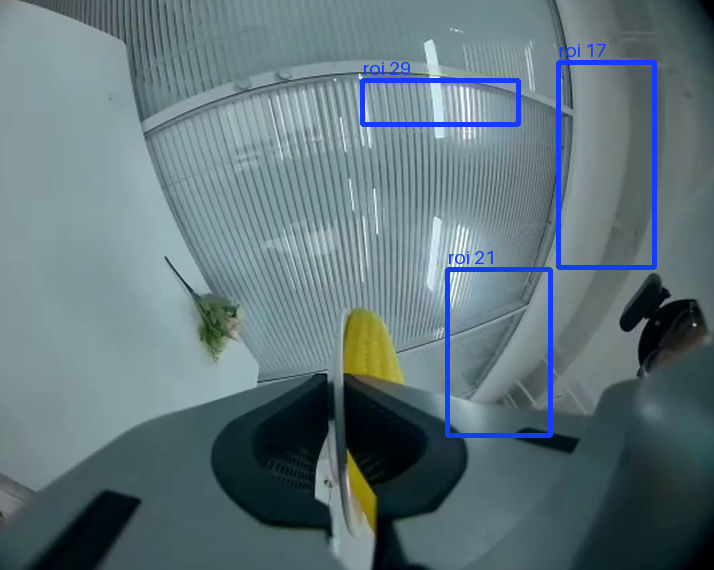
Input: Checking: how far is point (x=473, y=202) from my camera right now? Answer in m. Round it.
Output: Maybe 0.64 metres.
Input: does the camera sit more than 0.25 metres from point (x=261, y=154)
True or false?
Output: True.
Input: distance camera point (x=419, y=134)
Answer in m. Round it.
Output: It's roughly 0.48 metres from the lens.
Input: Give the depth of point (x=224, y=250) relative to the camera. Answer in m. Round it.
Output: The depth is 0.52 metres.
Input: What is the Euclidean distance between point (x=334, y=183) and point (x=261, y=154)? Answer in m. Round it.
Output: It's about 0.20 metres.
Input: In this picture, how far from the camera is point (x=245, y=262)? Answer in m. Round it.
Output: 0.56 metres or so.
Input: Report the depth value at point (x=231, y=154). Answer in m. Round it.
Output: The depth is 0.39 metres.
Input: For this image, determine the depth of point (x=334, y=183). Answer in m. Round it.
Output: 0.50 metres.
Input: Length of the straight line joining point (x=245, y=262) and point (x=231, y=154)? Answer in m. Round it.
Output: 0.31 metres
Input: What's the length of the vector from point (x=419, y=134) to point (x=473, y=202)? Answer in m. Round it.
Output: Around 0.31 metres, point to point.
